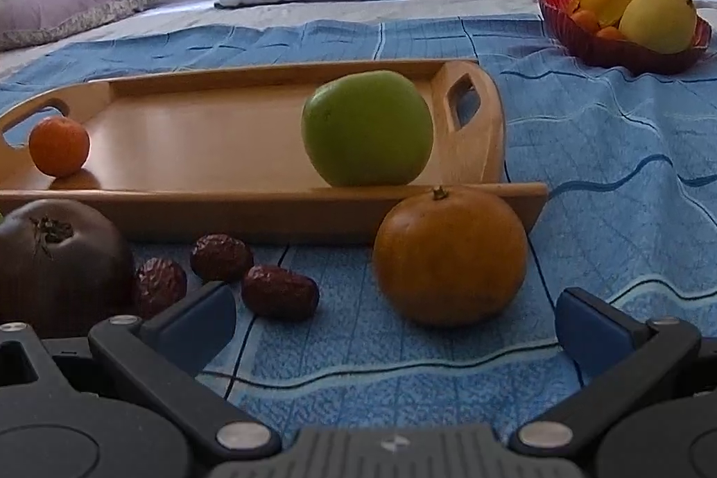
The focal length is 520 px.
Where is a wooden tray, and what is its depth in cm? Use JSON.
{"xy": [193, 154], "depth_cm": 32.1}
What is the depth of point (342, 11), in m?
1.022
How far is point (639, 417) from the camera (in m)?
0.057
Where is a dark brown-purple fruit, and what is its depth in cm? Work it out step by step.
Pixel: (281, 295)
Edge pixels: (274, 320), (284, 269)
Size in the image = sqrt((284 - 274)**2 + (320 - 269)**2) = 52 px
Actual size ~ 1.9 cm
Depth = focal length * actual size / size in the image = 520 * 1.9 / 52 = 19.0 cm
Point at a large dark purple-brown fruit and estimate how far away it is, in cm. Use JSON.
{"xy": [54, 270], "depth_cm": 15.2}
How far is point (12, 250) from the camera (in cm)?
15.1
